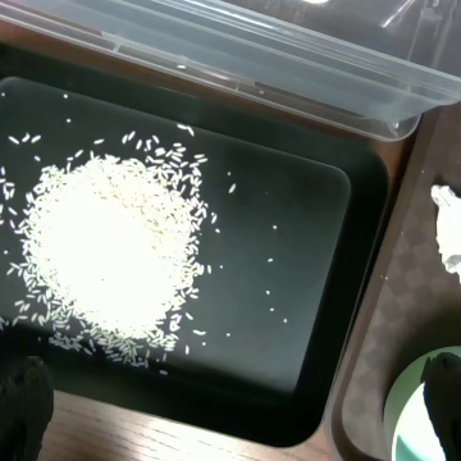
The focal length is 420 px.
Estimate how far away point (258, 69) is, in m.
0.24
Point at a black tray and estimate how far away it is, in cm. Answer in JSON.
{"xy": [245, 388], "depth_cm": 28.1}
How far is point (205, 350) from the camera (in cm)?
27.9
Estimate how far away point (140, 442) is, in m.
0.28
